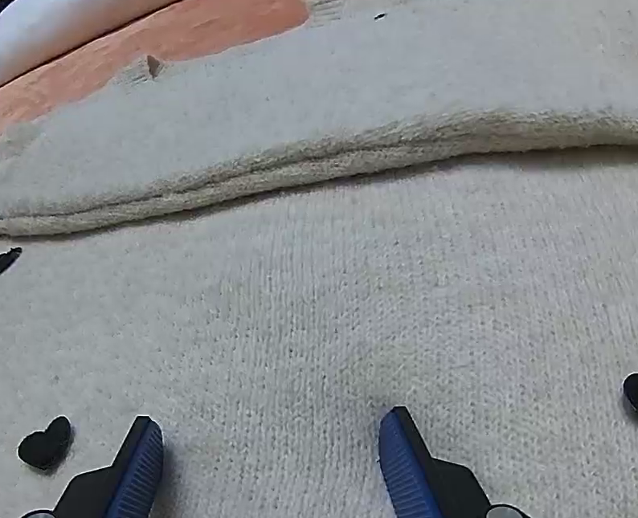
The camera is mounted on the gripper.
(1) Estimate depth: the spot at pixel (255, 18).
[A] 7.5 inches [B] 16.2 inches [C] 75.3 inches [D] 35.0 inches
Solution: B
(2) Compared with the spot at pixel (499, 170), is the spot at pixel (64, 8) farther from the camera?
[A] No [B] Yes
Solution: B
(3) What's the range from the camera to the spot at pixel (151, 137)?
[A] 2.7 inches [B] 5.1 inches [C] 9.9 inches [D] 19.2 inches
Solution: C
(4) How far do you reckon the spot at pixel (499, 170) is from the spot at pixel (64, 8)?
[A] 46.8 inches [B] 68.4 inches [C] 99.8 inches [D] 32.0 inches
Solution: D
(5) What's the depth to the spot at pixel (349, 189)?
[A] 7.1 inches [B] 4.3 inches
Solution: A
(6) From the camera, how far is the spot at pixel (4, 471)?
[A] 1.3 inches [B] 5.2 inches [C] 2.6 inches
Solution: B
(7) Give the depth of the spot at pixel (181, 319) relative to the camera.
[A] 10.9 inches [B] 6.3 inches
Solution: B
